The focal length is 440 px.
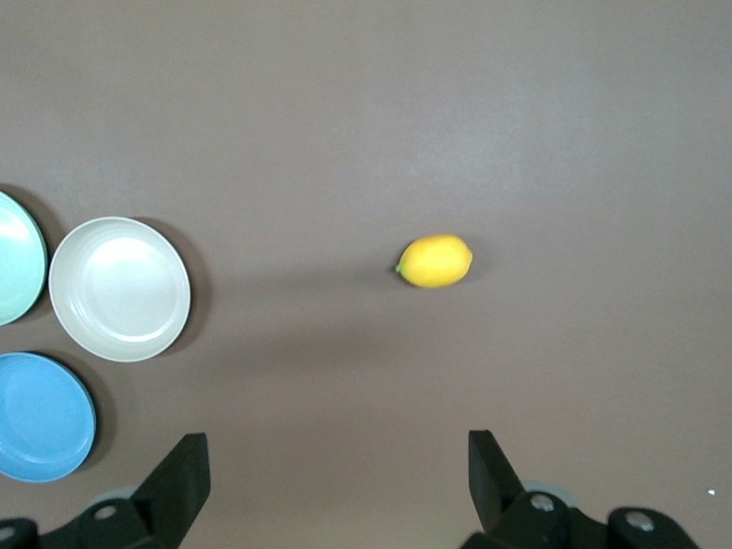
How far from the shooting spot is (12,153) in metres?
0.598

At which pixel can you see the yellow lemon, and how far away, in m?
(434, 260), 0.520 m

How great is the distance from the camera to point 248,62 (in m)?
0.552

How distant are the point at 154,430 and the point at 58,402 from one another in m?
0.144

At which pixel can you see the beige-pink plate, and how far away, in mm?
[120, 288], 606 mm

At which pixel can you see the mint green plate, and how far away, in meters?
(15, 257), 0.613 meters

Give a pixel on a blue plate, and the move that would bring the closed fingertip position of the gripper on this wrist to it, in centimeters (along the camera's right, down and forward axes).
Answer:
[41,415], offset (-47.1, 14.6, 48.1)

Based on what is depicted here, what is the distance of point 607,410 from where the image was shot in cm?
58.2

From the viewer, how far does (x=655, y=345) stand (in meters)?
0.563

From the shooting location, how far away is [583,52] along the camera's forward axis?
20.36 inches

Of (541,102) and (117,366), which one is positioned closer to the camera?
(541,102)

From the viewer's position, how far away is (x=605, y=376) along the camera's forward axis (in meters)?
0.575

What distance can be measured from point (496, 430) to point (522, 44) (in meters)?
0.492

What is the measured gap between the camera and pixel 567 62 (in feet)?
1.708

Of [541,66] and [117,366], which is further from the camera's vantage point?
[117,366]

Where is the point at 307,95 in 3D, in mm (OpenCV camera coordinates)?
(-77, -227, 553)

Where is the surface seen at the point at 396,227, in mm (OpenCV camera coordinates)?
(35, -63, 570)

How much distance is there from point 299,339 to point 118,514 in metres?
0.504

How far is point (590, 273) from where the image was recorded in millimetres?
557

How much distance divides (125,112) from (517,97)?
0.501 meters

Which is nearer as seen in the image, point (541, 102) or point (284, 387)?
point (541, 102)
